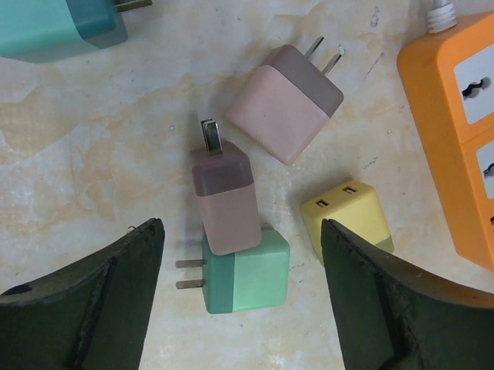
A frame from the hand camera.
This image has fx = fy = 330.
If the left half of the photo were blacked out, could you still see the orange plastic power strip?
yes
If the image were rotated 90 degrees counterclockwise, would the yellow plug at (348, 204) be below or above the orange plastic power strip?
below
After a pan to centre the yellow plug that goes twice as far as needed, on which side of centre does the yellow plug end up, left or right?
left
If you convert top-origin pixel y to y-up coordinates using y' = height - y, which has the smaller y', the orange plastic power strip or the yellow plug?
the yellow plug
